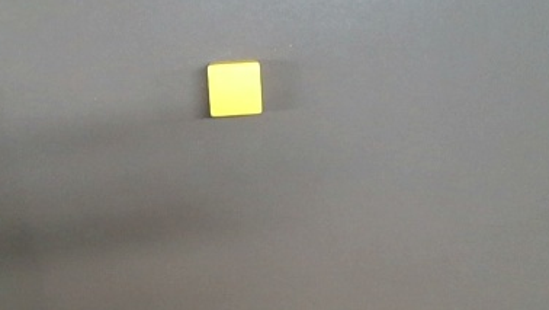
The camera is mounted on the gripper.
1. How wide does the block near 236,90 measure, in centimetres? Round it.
5cm
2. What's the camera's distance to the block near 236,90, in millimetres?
561mm
